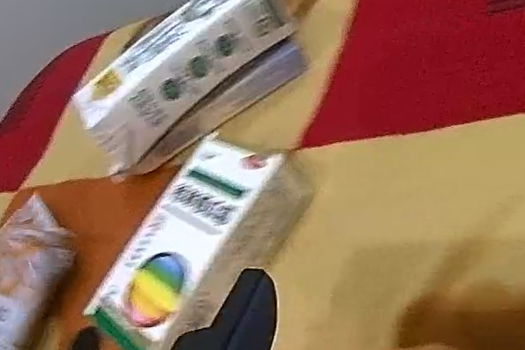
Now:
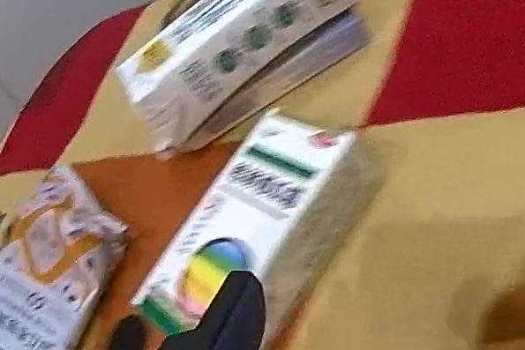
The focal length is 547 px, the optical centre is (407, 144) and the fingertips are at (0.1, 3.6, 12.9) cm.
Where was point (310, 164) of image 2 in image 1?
[241, 184]
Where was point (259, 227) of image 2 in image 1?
[195, 243]
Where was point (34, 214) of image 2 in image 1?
[3, 234]
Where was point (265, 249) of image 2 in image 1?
[199, 263]
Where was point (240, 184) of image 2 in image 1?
[180, 204]
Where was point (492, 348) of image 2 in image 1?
out of view
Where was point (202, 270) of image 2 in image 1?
[146, 282]
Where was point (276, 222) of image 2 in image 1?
[210, 238]
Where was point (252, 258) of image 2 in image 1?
[188, 271]
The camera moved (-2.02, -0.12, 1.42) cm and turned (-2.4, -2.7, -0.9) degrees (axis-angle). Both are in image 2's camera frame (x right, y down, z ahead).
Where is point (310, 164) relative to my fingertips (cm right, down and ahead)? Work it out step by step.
Same point in image 1: (241, 184)
Lens distortion: too large to triangulate
Depth by eye: about 19.9 cm
Right of the camera = (x - centre x) * depth / focal length = (310 - 407) * 19.9 / 547 = -3.5 cm
Down from the camera = (y - centre y) * depth / focal length = (164 - 144) * 19.9 / 547 = 0.7 cm
From the fingertips = (right, down, depth) - fingertips = (-3.5, 0.7, 19.9) - (0.1, 3.6, 12.9) = (-3.6, -2.9, 7.0) cm
Is that point where the fingertips would close? no
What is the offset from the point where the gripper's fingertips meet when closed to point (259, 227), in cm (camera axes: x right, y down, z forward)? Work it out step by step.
Same point in image 1: (195, 243)
Lens distortion: too large to triangulate
Depth by eye: about 18.9 cm
Right of the camera: about -5.3 cm
Down from the camera: about 3.0 cm
From the fingertips = (right, down, depth) - fingertips = (-5.3, 3.0, 18.9) - (0.1, 3.6, 12.9) = (-5.4, -0.6, 6.0) cm
Is that point where the fingertips would close? no
